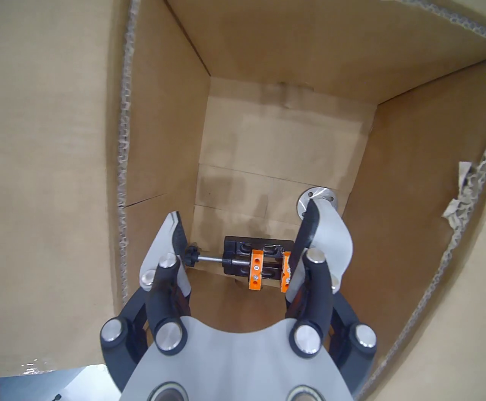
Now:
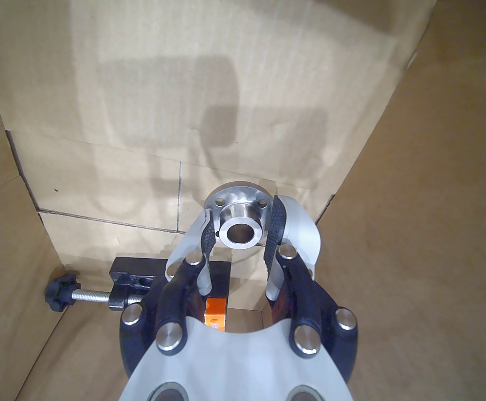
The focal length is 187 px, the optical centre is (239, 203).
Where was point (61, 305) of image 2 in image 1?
[193, 262]
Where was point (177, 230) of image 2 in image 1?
[268, 217]
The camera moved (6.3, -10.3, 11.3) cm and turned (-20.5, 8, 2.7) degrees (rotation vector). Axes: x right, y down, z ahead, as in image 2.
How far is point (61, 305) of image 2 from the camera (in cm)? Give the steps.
Match in image 1: (193, 262)
Lens distortion: too large to triangulate
Depth by eye ~ 16.9 cm
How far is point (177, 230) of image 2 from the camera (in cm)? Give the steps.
Match in image 1: (268, 217)
Lens distortion: small
Without the rotation = (268, 217) rotated by (20.5, -8, -2.7) degrees = (241, 148)
Parallax in y = 148 - 230 = -82 px
Pixels from centre = 148 - 203 = -55 px
Depth = (focal length * move down - pixels from centre * move ahead) / parallax = (187 * (-10.3) - (-55) * 11.3) / (-82) = (-1926.1 - (-621.5)) / (-82) = -1304.6 / (-82) = 15.9 cm
